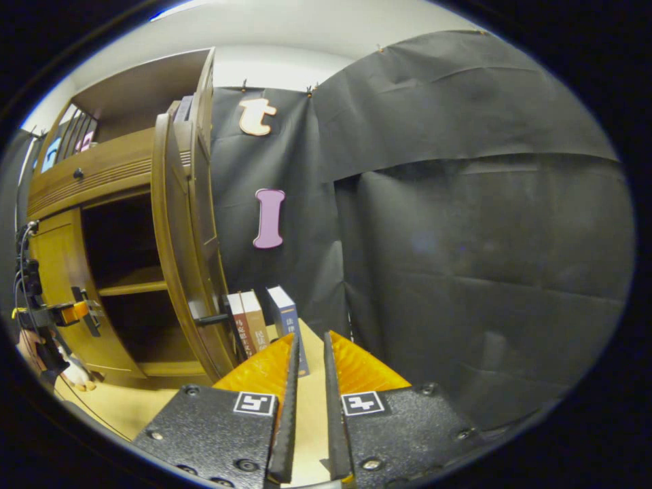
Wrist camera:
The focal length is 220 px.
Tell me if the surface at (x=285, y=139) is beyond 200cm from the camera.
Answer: no
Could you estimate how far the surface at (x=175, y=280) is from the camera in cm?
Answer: 12.3cm
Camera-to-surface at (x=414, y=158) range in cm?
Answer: 64.4cm
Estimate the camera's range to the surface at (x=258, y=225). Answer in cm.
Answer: 105.0cm
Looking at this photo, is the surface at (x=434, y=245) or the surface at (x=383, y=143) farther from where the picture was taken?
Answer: the surface at (x=383, y=143)
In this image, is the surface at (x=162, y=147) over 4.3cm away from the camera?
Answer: yes
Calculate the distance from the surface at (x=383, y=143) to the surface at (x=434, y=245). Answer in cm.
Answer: 47.5cm
